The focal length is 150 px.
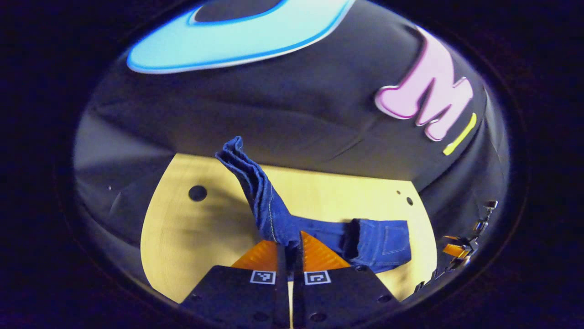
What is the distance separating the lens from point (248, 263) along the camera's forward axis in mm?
72

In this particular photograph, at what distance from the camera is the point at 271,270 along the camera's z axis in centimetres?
6.6

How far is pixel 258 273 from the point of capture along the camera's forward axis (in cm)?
5.9

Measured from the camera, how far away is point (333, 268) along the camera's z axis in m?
0.066

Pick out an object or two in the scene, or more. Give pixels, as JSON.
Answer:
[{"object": "cuffs", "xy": [233, 153]}, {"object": "jeans", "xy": [282, 223]}]

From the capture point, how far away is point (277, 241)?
10.8cm

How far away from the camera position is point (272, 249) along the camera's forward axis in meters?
0.097

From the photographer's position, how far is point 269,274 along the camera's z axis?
59 millimetres
